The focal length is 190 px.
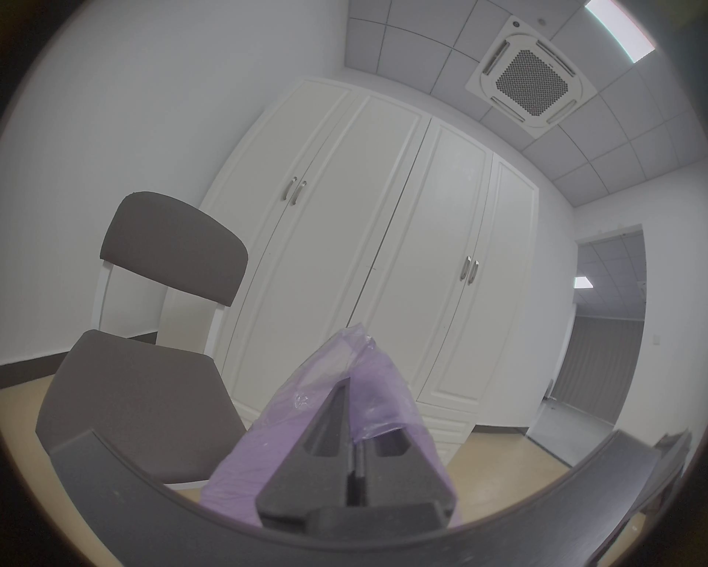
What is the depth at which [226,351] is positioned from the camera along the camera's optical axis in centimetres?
65.9

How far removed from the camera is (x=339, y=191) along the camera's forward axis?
71.1 cm

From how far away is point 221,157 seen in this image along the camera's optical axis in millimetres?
642

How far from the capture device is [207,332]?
65.2cm

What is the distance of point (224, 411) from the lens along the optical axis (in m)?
0.298

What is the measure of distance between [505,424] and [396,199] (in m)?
2.299

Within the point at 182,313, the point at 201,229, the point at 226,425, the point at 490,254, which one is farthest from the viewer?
the point at 490,254

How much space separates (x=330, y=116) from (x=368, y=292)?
2.756 feet

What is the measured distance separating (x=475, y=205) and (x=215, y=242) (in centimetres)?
102.0

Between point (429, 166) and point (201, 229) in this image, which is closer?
point (201, 229)

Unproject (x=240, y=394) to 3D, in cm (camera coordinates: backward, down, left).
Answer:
(-65.8, 45.9, 47.2)

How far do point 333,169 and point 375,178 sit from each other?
18.0 centimetres

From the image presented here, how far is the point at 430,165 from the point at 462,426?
124.8 cm

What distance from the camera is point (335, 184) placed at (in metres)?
0.711

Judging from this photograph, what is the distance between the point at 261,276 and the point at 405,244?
1.850 feet

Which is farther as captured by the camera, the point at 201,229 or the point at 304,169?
the point at 304,169

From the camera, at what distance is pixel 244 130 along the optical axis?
76.8cm

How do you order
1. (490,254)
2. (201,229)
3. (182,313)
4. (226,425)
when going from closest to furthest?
(226,425) → (201,229) → (182,313) → (490,254)

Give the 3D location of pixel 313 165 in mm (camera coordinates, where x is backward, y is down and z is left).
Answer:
(-706, -490, 163)

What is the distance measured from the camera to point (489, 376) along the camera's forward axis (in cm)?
74.1

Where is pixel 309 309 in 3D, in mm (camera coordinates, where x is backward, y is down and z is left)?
(-691, 92, 160)

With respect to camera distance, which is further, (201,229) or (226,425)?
(201,229)

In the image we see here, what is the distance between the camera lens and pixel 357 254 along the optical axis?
2.328 ft
